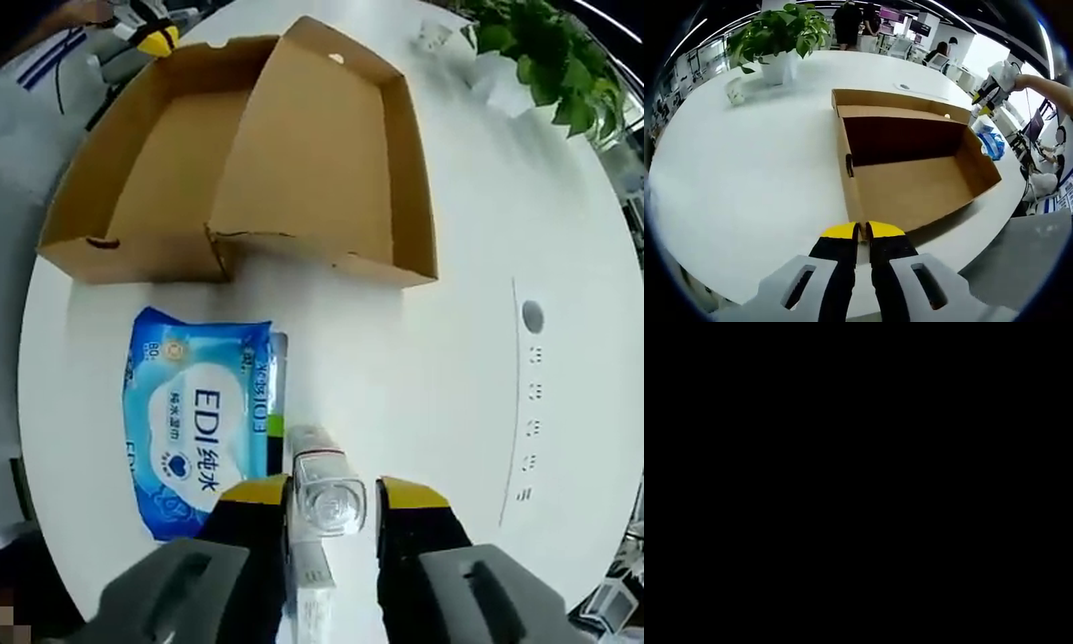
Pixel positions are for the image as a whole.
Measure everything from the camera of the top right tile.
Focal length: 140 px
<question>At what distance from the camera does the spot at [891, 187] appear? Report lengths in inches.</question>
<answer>9.3 inches.</answer>
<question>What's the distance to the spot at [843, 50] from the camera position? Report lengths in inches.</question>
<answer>82.5 inches.</answer>
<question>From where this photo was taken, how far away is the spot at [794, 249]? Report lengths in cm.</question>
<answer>15.5 centimetres.</answer>
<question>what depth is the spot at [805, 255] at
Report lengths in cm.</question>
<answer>15.4 centimetres.</answer>
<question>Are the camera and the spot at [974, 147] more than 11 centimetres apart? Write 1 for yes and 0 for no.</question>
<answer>1</answer>
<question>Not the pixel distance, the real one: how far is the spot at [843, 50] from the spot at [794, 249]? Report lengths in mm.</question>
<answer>2959 millimetres.</answer>
